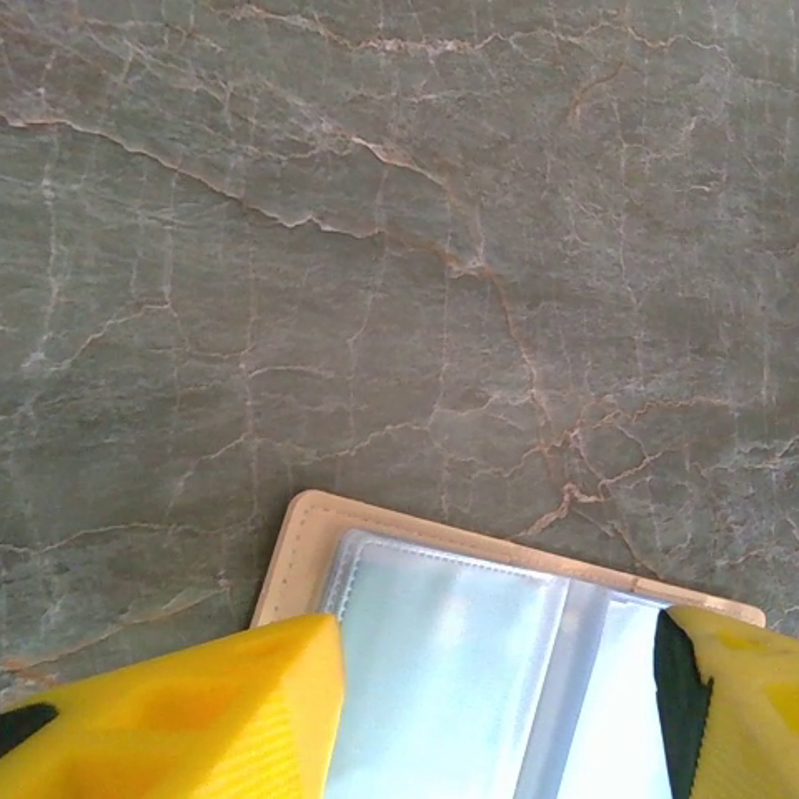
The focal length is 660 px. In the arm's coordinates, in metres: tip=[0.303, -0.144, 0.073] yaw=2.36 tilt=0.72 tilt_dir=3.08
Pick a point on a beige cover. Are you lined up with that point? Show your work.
Beige cover: pixel (318, 516)
Going straight down, the gripper lands at: (356, 566)
Gap right in the picture ~ -0.006 m
Gap up in the picture ~ 0.010 m
Picture right, in the arm's axes = (cos(yaw), sin(yaw)) = (cos(2.36), sin(2.36)) = (-0.710, 0.704)
Picture up, in the arm's axes = (-sin(yaw), cos(yaw)) = (-0.704, -0.710)
Move = gap right * picture right + gap up * picture up = -0.006 * (-0.710, 0.704) + 0.010 * (-0.704, -0.710) = (-0.003, -0.011) m
New position = tip + move = (0.303, -0.144) + (-0.003, -0.011) = (0.300, -0.155) m
Distance to move = sqrt((-0.003)**2 + (-0.011)**2) = 0.011 m
Lined up (within 0.02 m)? 0.011 < 0.02, so yes
